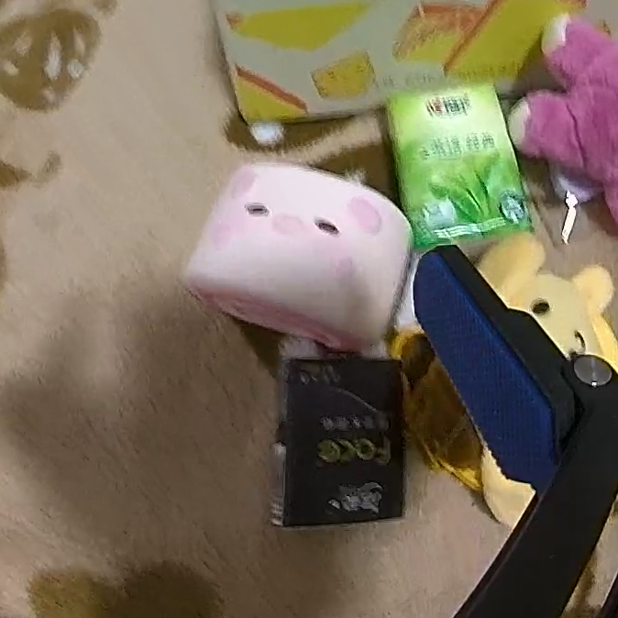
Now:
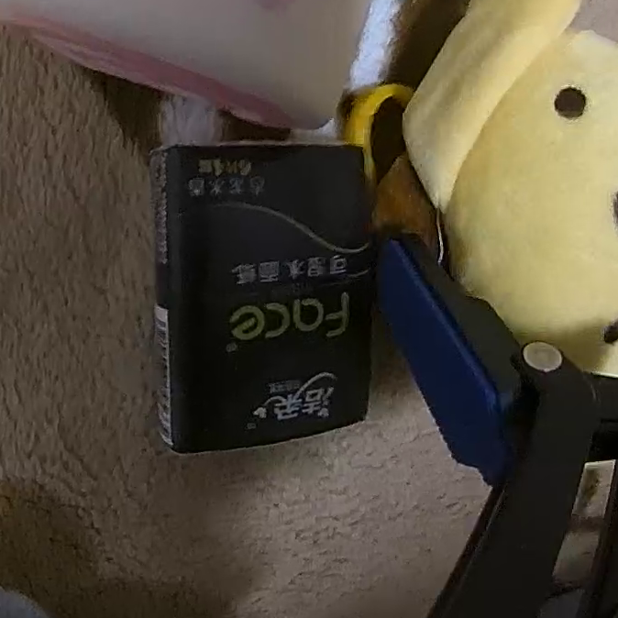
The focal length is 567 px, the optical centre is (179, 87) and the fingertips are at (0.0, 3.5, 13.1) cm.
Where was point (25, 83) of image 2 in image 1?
[197, 325]
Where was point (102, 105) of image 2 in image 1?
[244, 340]
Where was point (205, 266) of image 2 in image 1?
[305, 418]
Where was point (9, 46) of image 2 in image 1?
[187, 303]
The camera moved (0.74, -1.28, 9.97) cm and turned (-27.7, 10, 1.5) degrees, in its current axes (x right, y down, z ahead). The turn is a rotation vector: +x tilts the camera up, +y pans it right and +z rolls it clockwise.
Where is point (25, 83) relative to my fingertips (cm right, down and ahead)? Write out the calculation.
Same point in image 1: (197, 325)
Lens distortion: too large to triangulate
Depth by eye ≈ 14.1 cm
Right of the camera = (x − centre x) × depth / focal length = (25 − 179) × 14.1 / 567 = -3.8 cm
Down from the camera = (y − centre y) × depth / focal length = (83 − 87) × 14.1 / 567 = -0.1 cm
Offset = (right, down, depth) − fingertips = (-3.8, -0.1, 14.1) − (0.0, 3.5, 13.1) = (-3.8, -3.6, 1.0) cm
Between the fingers? no
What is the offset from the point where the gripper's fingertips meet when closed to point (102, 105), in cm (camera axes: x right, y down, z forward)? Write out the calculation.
Same point in image 1: (244, 340)
Lens distortion: too large to triangulate
Depth by eye ≈ 13.9 cm
Right of the camera = (x − centre x) × depth / focal length = (102 − 179) × 13.9 / 567 = -1.9 cm
Down from the camera = (y − centre y) × depth / focal length = (105 − 87) × 13.9 / 567 = 0.4 cm
Offset = (right, down, depth) − fingertips = (-1.9, 0.4, 13.9) − (0.0, 3.5, 13.1) = (-1.9, -3.1, 0.8) cm
Between the fingers? no
